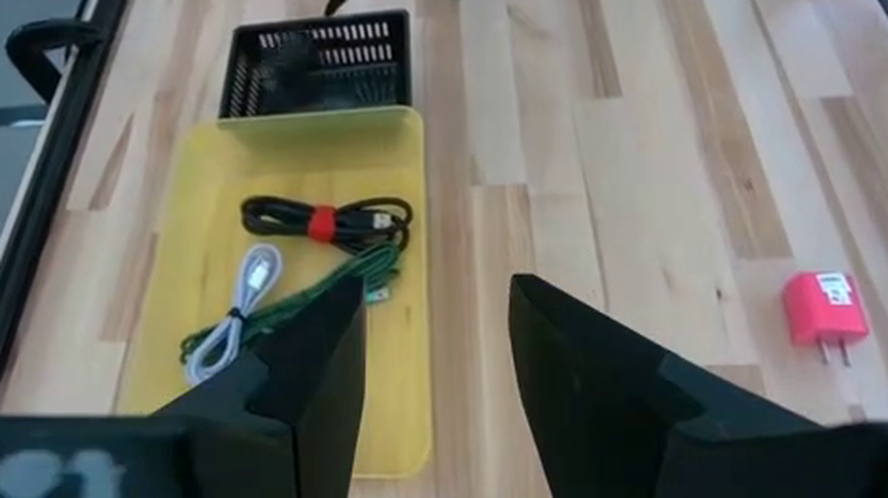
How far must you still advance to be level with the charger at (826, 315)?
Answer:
0.228 meters.
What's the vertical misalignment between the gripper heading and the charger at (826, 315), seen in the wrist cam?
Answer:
0.139 meters down.
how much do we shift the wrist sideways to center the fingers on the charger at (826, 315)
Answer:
0.257 meters to the right.
